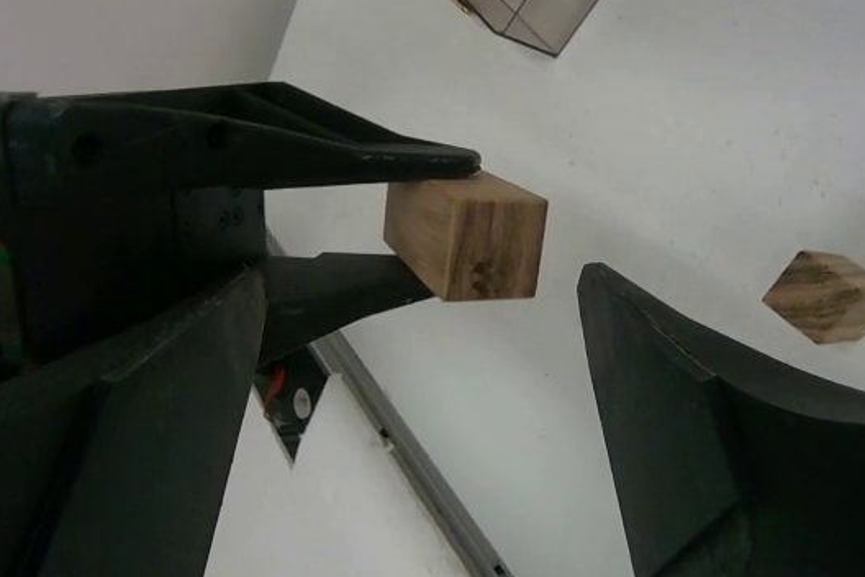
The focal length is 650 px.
- lateral correction for the tan wooden cube near (467, 235): right by 12 millimeters
- the tan wooden cube near (467, 235) z distance from camera: 177 millimeters
